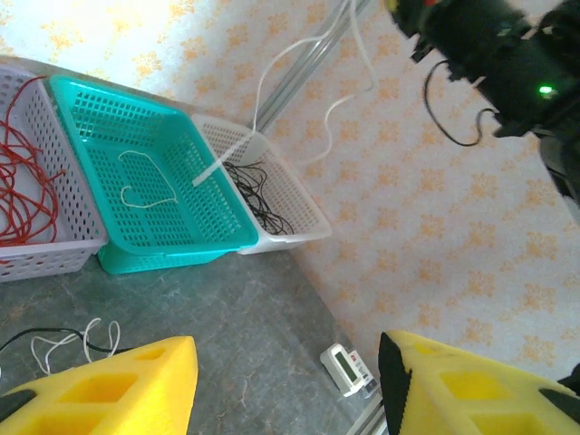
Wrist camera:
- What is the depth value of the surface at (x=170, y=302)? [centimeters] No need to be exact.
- ~54 cm
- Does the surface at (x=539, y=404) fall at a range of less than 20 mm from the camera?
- no
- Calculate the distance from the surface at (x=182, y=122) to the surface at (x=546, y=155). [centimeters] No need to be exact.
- ~62 cm
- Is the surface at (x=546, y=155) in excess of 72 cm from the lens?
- no
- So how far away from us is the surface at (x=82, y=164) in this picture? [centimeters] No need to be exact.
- ~47 cm
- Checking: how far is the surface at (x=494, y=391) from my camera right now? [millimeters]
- ~67 mm
